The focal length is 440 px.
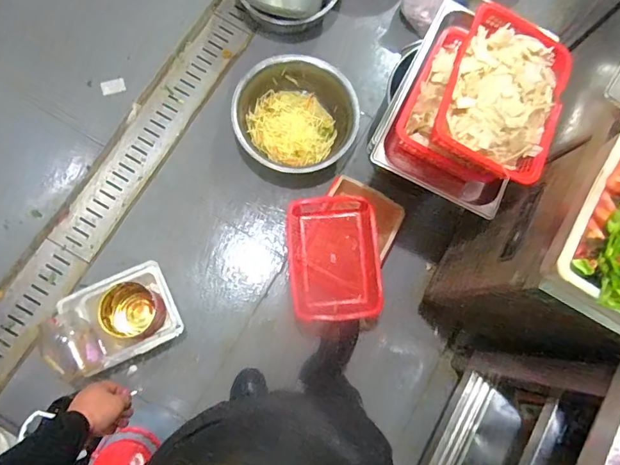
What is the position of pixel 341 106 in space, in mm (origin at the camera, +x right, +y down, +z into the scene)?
(111, -452, 1575)

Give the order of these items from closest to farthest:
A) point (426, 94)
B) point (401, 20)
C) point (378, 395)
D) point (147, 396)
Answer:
point (426, 94) → point (147, 396) → point (378, 395) → point (401, 20)

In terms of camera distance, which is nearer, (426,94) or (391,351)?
(426,94)

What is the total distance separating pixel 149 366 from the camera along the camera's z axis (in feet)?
4.499

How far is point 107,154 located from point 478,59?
3.992 feet

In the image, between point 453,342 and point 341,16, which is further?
point 341,16

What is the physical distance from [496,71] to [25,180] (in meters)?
1.800

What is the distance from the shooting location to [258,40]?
1673 millimetres

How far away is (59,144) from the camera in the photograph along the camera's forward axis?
1.810 metres

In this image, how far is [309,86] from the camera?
62.26 inches

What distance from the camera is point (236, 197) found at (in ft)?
4.987

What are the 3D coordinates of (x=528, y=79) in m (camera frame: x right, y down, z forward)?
(0.467, -0.329, 0.944)

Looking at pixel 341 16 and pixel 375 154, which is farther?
pixel 341 16

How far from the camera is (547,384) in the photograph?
1.178 metres

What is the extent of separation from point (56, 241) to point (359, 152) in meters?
1.079

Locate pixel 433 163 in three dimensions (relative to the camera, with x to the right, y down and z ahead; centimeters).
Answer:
(29.7, -16.7, 105.9)

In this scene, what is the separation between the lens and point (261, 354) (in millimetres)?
1422

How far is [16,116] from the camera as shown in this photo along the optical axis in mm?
1672

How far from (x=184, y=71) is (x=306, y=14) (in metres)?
0.488

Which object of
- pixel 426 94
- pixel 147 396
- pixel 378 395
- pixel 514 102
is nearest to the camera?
pixel 514 102

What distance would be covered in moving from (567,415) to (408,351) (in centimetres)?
60.9

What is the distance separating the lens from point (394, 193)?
1.547 meters
